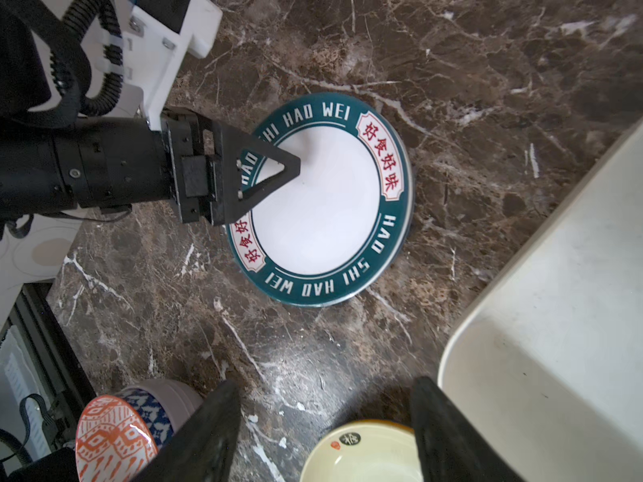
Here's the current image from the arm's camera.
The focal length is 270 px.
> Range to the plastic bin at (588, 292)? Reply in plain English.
The depth of the plastic bin at (588, 292) is 7.3 inches.
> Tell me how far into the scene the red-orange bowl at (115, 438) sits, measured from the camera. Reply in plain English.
From where the picture was taken, the red-orange bowl at (115, 438) is about 11.1 inches away.
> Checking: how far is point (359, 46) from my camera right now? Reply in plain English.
In camera coordinates, point (359, 46) has a depth of 10.8 inches.
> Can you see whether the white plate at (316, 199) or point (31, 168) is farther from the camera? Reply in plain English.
Of the white plate at (316, 199) and point (31, 168), the camera is farther from the white plate at (316, 199).
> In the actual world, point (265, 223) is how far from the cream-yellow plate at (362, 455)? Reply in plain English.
distance from point (265, 223) to the cream-yellow plate at (362, 455) is roughly 8.2 inches
